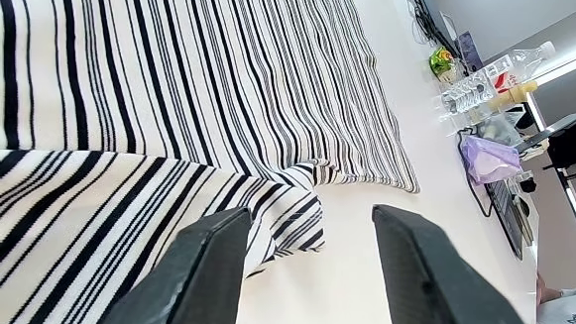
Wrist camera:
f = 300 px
Input: what is distance of the cloth at 190,78 to the camera
[inches]
Output: 6.6 in
Input: Grasp planning: width of the purple bag in inches?
Output: 4.5 in
